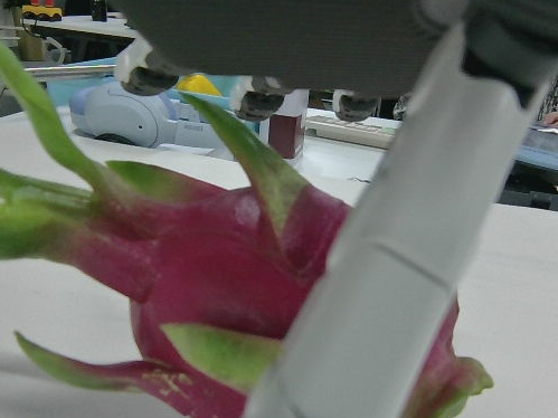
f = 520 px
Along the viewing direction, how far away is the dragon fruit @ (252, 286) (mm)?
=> 121 millimeters from the camera.
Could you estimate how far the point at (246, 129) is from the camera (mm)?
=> 130 millimeters from the camera.
